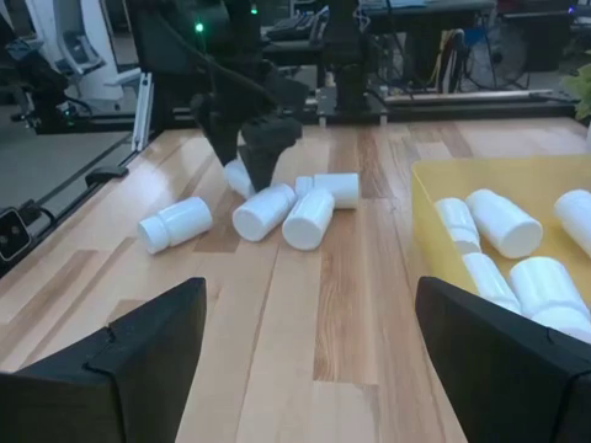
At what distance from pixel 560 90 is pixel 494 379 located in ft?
2.80

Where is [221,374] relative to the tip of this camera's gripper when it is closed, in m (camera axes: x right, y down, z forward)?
(-0.057, 0.089, 0.167)

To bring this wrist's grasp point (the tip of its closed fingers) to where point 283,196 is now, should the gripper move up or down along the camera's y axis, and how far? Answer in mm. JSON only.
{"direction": "up", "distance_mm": 46}

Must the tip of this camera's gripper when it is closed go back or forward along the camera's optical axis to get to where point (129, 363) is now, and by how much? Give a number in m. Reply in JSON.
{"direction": "back", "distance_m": 0.047}

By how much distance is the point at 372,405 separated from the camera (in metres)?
0.25

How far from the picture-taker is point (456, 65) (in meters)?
1.48

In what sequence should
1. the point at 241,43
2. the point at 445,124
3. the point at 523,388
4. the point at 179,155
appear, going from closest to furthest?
the point at 523,388
the point at 241,43
the point at 179,155
the point at 445,124

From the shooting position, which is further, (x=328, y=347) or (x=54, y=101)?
(x=54, y=101)

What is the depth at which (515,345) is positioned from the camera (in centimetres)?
6.9

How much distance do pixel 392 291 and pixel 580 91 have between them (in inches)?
14.99

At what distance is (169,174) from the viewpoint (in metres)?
0.58

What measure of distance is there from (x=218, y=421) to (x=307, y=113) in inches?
23.36

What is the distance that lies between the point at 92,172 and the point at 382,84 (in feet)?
1.68

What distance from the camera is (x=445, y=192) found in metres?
0.41

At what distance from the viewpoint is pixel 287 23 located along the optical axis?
1.31 metres

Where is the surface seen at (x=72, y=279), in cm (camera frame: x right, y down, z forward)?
(-21.7, 5.7, 37.4)

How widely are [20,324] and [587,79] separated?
65.8 centimetres

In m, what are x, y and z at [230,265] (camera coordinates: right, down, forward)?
(-0.063, 0.042, 0.384)

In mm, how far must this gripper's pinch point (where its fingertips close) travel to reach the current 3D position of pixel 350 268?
269

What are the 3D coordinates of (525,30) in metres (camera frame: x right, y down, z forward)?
(1.426, -1.193, 2.547)

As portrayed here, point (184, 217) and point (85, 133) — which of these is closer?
point (184, 217)

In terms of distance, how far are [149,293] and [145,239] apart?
0.06 meters

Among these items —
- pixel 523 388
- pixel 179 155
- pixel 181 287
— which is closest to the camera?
pixel 523 388

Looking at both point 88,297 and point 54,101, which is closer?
point 88,297

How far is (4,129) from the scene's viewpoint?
330.9cm

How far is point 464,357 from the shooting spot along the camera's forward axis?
84mm

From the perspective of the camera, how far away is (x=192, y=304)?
0.09 metres
